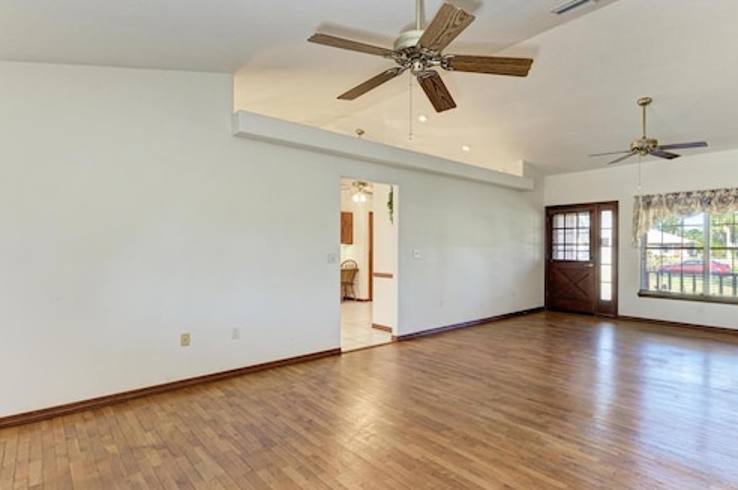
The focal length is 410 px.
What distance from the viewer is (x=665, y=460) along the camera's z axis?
2420 mm

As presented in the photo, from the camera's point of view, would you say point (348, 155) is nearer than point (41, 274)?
No

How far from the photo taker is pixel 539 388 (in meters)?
3.73

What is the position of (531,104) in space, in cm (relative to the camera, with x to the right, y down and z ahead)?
(226, -195, 545)

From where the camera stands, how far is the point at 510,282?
7.51 meters

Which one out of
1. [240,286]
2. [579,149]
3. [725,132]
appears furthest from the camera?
[579,149]

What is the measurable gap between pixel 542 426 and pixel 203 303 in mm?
3279

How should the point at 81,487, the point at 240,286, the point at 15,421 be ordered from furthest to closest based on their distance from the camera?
1. the point at 240,286
2. the point at 15,421
3. the point at 81,487

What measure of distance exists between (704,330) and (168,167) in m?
7.71

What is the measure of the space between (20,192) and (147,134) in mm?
1055

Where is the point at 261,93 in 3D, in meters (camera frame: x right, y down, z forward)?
(-1.24, -1.79, 4.92)

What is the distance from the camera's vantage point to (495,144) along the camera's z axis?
705 centimetres

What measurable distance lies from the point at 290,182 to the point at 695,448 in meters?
4.31

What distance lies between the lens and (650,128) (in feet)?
17.7

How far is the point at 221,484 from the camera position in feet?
7.82

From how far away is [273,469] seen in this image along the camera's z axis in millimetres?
2516

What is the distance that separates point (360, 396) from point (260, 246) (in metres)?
1.95

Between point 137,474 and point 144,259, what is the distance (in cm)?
194

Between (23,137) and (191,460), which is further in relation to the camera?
(23,137)

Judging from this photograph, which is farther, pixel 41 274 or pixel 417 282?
pixel 417 282

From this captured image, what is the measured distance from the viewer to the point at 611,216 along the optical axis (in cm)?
722

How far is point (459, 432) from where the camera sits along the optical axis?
9.58 ft

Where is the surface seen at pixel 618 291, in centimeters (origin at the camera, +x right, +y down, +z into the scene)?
(460, 85, 711)
